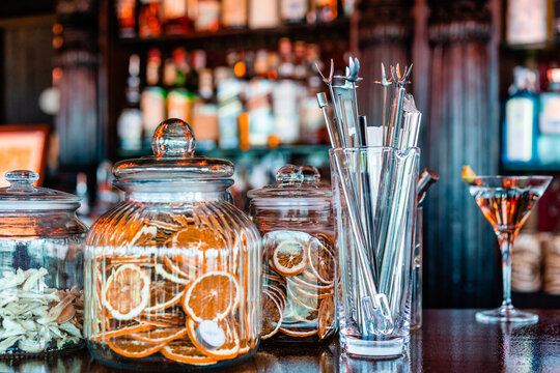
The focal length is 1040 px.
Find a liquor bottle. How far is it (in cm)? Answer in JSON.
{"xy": [286, 97], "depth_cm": 290.7}
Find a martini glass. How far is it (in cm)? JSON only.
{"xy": [506, 227], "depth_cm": 132.4}
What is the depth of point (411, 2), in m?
2.567
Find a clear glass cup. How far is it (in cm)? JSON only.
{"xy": [375, 247], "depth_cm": 101.8}
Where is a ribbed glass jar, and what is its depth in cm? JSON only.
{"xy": [297, 256], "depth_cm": 108.8}
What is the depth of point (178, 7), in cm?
303.5
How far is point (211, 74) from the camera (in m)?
3.086
